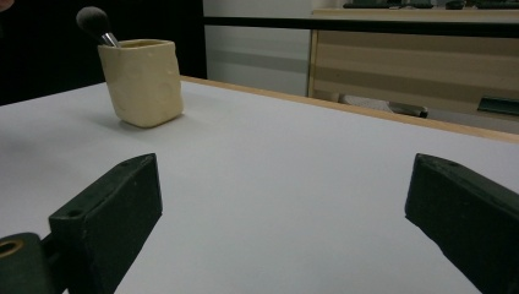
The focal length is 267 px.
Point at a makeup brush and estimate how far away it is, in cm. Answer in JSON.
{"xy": [94, 22], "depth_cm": 33.5}
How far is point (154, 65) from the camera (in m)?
0.348
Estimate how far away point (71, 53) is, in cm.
100.0
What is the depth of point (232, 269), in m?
0.175
